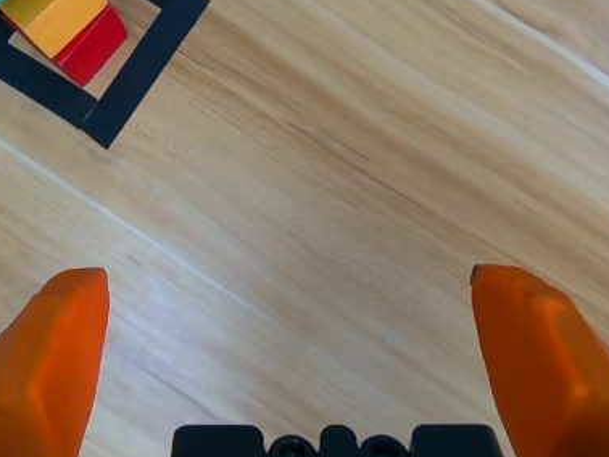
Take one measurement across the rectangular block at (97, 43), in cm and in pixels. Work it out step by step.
True span ~ 4.1 cm
Edge pixels: (67, 74), (122, 19)
Span in the image = sqrt((122 - 67)**2 + (74 - 19)**2) = 78 px
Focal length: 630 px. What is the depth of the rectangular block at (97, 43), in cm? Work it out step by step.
Depth = focal length * true span / span in the image = 630 * 4.1 / 78 = 33.1 cm
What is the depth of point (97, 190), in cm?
35.0
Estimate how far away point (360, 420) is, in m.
0.348
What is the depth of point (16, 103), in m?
0.351
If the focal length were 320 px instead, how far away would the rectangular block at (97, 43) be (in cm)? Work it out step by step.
Depth = focal length * true span / span in the image = 320 * 4.1 / 78 = 16.8 cm
